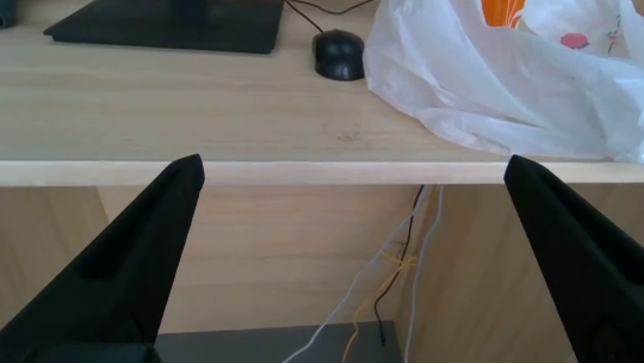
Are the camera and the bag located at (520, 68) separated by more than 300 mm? No.
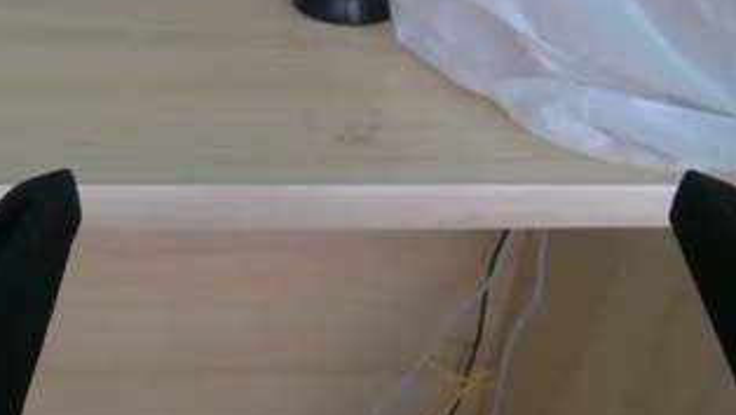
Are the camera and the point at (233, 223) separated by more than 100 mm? Yes.
